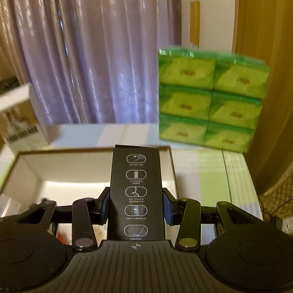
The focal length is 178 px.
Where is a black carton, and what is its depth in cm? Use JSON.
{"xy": [136, 193], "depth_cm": 11.8}
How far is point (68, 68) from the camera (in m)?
1.20
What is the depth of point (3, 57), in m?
1.13
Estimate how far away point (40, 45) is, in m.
1.07
